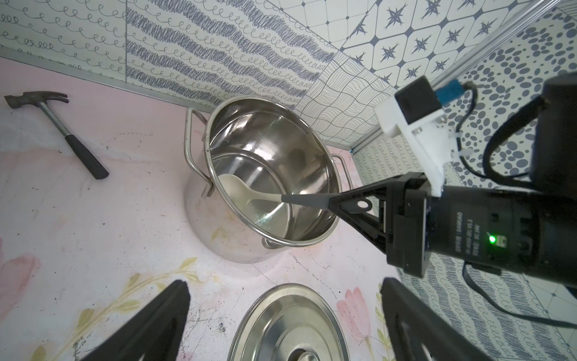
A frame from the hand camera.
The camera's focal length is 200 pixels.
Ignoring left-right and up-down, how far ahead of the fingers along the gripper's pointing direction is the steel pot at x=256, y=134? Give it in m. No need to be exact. Roughly 0.39 m
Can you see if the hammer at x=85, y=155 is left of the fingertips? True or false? True
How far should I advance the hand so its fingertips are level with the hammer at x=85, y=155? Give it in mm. Roughly 237 mm
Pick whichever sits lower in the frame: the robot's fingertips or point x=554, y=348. Point x=554, y=348
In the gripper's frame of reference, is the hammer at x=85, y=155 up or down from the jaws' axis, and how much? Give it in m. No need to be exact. 0.03 m down
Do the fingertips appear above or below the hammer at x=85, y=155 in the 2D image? Below
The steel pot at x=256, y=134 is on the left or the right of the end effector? Left
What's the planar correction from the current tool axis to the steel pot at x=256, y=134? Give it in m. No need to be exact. 0.06 m left / 0.04 m down
